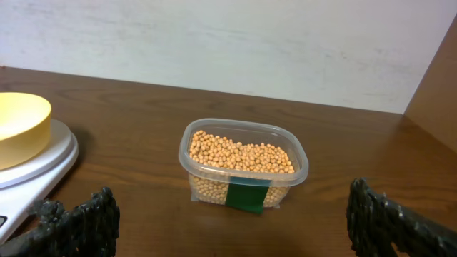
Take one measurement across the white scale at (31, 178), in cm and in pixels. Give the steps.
Real span ~ 4.7 cm
Edge pixels: (13, 167), (45, 196)
Span in the image = sqrt((45 - 13)**2 + (196 - 167)**2) = 43 px
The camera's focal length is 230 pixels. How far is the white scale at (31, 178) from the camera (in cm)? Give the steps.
Distance = focal length * real span / span in the image = 230 * 4.7 / 43 = 25.1 cm
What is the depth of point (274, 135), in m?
0.349
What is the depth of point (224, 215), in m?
0.289
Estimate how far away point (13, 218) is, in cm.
22.6
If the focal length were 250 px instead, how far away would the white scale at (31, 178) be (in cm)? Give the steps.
Distance = focal length * real span / span in the image = 250 * 4.7 / 43 = 27.3 cm
